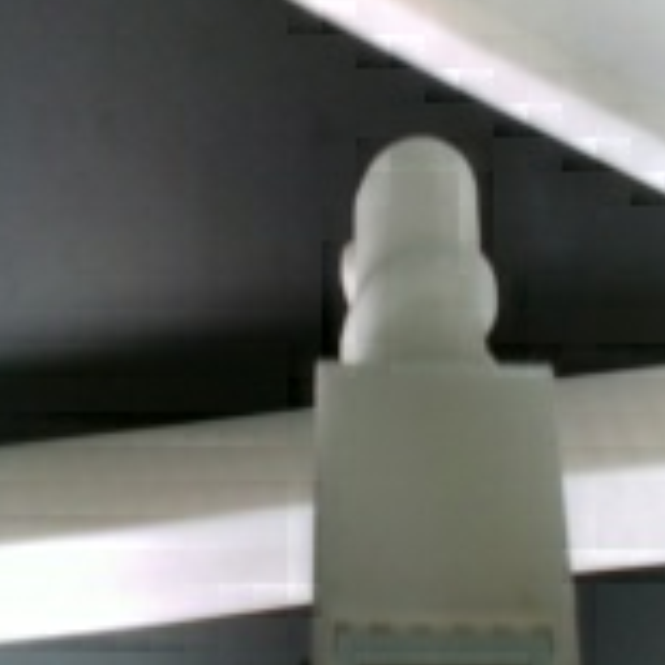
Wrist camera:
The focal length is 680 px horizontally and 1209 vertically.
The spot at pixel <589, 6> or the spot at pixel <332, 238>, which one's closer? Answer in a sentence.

Pretty sure it's the spot at pixel <589, 6>.

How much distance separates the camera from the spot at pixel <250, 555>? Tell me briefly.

Somewhere near 20.0 centimetres.

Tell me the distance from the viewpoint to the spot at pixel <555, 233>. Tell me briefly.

Somewhere near 20.0 centimetres.

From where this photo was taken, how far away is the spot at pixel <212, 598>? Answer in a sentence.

Its depth is about 20.4 centimetres.

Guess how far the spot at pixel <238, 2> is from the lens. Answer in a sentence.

Its depth is about 18.9 centimetres.

